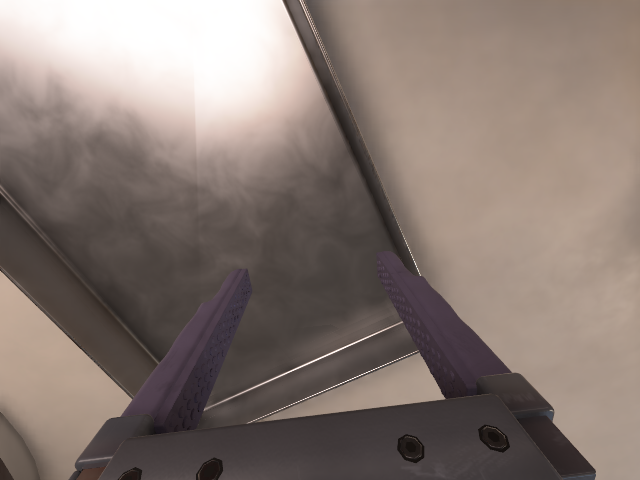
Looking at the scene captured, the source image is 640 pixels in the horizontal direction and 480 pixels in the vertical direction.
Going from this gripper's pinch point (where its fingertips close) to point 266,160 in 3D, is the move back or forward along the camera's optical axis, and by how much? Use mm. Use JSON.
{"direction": "forward", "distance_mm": 125}

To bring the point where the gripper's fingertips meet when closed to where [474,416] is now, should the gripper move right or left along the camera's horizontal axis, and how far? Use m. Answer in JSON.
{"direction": "right", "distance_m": 0.035}

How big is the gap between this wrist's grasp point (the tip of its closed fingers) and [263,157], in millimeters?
177

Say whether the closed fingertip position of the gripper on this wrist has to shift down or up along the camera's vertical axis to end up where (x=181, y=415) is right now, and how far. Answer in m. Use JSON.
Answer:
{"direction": "down", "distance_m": 0.031}

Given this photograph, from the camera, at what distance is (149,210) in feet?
0.999

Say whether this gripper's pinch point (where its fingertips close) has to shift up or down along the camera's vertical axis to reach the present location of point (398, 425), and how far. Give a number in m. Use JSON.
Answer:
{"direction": "down", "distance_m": 0.016}

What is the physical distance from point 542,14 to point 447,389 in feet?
1.229

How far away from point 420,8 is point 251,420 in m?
0.509

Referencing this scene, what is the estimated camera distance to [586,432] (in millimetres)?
462

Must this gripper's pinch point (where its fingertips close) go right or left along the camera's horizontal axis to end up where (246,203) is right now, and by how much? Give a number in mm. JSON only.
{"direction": "left", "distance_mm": 82}

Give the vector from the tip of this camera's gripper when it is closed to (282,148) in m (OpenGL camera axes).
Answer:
(-0.037, 0.122, -0.122)

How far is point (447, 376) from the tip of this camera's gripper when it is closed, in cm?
9.9

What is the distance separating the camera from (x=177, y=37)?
0.830ft

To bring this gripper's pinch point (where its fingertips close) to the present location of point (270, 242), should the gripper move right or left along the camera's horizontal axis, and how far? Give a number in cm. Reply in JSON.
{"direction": "left", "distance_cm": 5.7}

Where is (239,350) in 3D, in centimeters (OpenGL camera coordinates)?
(-11.5, -15.8, -37.2)

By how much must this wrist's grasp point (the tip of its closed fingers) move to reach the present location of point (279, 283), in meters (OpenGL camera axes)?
(-0.049, -0.036, -0.174)

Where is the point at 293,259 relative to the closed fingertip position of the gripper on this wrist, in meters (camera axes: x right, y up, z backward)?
(-0.029, -0.004, -0.164)

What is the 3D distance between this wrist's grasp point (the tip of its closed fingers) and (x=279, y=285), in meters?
0.186

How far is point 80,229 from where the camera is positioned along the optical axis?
0.309 m

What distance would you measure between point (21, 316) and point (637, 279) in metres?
0.842
